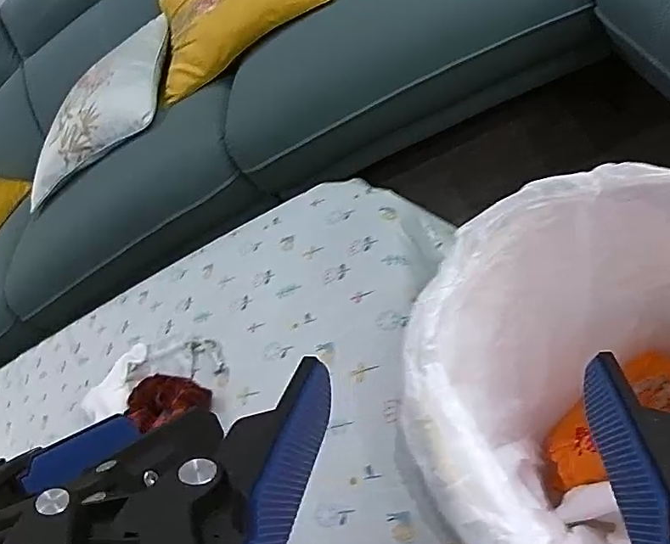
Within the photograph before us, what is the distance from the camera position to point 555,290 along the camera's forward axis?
34.1 centimetres

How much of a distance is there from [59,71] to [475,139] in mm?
1205

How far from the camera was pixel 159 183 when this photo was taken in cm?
93.3

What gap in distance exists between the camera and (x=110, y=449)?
192 millimetres

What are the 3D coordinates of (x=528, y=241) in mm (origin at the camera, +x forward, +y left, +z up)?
(314, -121, 19)

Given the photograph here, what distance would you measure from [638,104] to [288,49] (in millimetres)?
720

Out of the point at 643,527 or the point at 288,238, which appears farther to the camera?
the point at 288,238

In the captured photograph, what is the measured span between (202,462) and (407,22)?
832 mm

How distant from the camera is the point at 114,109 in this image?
3.346 feet

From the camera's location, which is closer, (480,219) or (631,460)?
(631,460)

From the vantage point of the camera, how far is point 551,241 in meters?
0.317

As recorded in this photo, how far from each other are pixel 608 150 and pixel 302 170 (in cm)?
58.7

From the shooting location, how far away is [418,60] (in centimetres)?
78.8

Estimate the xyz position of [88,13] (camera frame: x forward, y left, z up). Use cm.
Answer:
(128.7, 76.1, 71.3)

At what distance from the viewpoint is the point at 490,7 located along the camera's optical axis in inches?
29.14

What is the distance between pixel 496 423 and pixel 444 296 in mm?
113

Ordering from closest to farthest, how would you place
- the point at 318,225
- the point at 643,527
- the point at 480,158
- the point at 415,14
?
the point at 643,527 → the point at 318,225 → the point at 415,14 → the point at 480,158

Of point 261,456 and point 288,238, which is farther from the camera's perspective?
point 288,238

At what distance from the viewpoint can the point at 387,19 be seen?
800 millimetres

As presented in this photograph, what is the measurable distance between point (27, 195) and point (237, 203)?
899 mm

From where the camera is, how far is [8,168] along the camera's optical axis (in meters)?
1.450

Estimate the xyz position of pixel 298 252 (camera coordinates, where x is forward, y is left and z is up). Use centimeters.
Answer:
(45.2, 3.1, 1.6)

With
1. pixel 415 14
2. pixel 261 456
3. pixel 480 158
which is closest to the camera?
pixel 261 456
